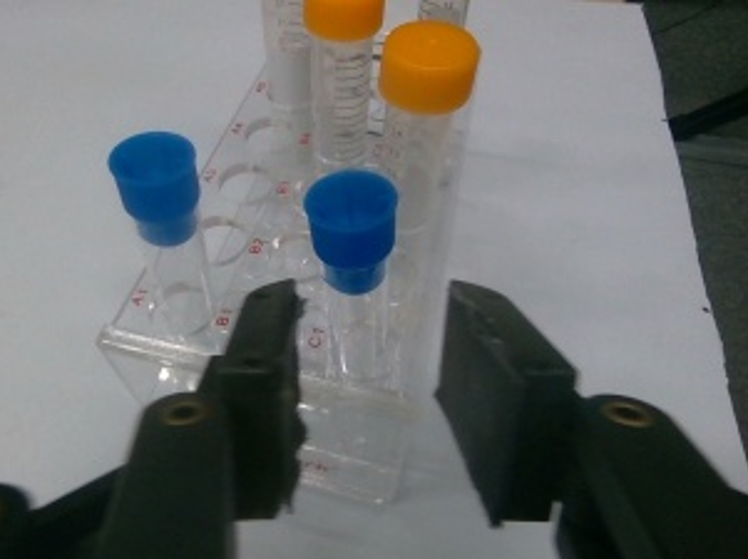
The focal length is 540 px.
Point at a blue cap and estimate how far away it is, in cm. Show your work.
Position in the image: (155, 155)
Endpoints: (154, 132), (154, 244)
Span in pixels = 244 - 132 = 112 px
True span ≈ 2.2 cm
Distance from the camera = focal length * true span / span in pixels = 540 * 2.2 / 112 = 10.6 cm
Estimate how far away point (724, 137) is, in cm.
120.5
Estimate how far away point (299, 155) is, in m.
0.18
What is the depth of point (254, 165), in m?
0.17
